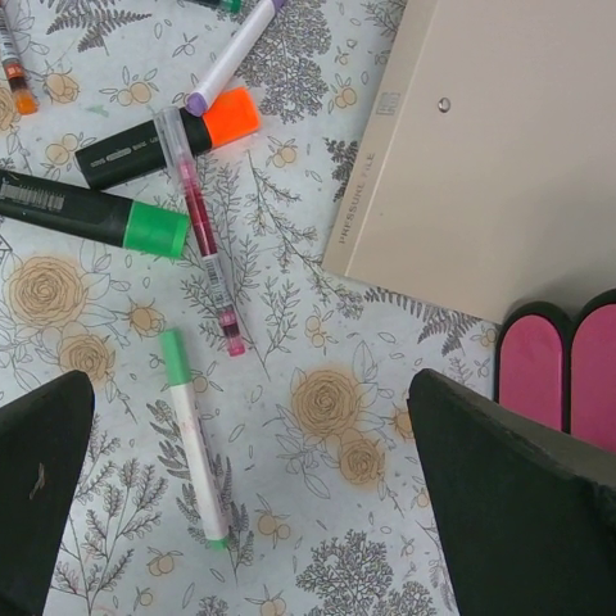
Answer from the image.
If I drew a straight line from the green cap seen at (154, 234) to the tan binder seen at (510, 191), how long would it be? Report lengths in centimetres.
roughly 21.8 centimeters
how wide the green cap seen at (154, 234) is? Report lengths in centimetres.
roughly 3.2 centimeters
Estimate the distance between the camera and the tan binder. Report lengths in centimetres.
roughly 34.1 centimeters
